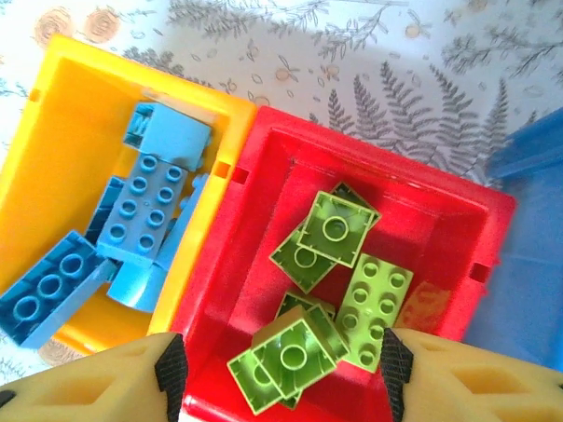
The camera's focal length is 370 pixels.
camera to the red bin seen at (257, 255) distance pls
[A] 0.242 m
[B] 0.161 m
A
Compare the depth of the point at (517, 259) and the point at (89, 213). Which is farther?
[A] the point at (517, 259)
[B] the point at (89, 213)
B
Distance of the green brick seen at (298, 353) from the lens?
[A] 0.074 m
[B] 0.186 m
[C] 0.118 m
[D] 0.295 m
B
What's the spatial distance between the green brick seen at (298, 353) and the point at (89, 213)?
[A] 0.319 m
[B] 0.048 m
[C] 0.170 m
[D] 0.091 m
C
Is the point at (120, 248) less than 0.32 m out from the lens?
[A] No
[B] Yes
B
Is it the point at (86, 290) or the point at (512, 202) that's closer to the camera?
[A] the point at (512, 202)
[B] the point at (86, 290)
A
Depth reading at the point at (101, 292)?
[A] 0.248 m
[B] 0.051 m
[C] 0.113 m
A
